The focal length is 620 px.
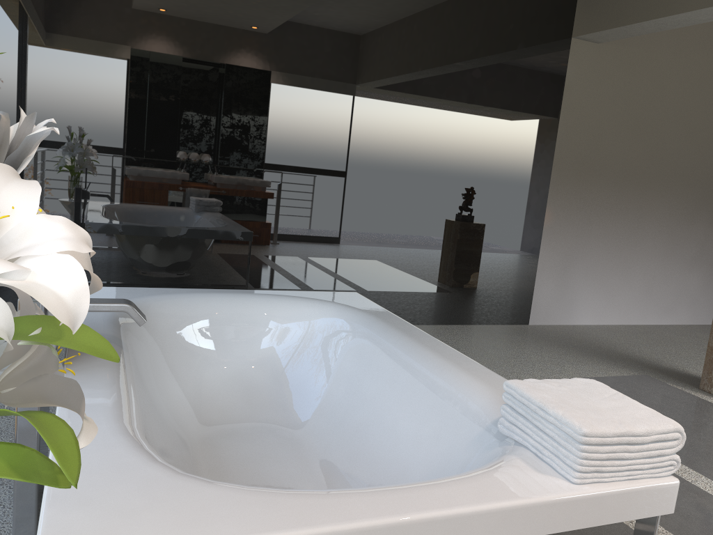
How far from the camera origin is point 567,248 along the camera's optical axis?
5.17 m

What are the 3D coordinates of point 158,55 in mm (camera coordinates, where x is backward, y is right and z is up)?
(-3712, -1191, 1237)

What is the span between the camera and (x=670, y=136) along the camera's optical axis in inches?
212

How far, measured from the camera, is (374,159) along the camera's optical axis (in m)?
4.36

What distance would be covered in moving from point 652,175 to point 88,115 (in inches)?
178

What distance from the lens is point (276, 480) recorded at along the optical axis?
85.1 inches

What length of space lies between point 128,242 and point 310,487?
2.29 meters

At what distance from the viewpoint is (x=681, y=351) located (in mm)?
4793

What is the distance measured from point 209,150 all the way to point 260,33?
2.65 feet

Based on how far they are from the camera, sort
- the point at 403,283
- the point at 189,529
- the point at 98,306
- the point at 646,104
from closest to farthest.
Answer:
the point at 189,529 < the point at 98,306 < the point at 403,283 < the point at 646,104

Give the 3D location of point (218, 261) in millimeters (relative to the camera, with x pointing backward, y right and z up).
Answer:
(-4067, -910, -2)

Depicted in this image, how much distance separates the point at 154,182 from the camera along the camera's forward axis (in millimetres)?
3829

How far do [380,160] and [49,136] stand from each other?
6.91ft

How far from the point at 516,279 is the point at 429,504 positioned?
401cm

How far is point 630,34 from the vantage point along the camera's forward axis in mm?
4539

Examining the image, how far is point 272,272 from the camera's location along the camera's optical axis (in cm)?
422

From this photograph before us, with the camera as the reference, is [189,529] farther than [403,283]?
No

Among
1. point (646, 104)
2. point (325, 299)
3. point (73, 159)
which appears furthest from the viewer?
point (646, 104)

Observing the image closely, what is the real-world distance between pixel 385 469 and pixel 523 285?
328 centimetres

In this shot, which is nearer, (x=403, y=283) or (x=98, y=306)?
(x=98, y=306)

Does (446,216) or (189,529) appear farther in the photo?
(446,216)

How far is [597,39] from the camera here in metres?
4.79

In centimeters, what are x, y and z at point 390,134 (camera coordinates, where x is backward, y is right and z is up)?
(-438, 24, 90)
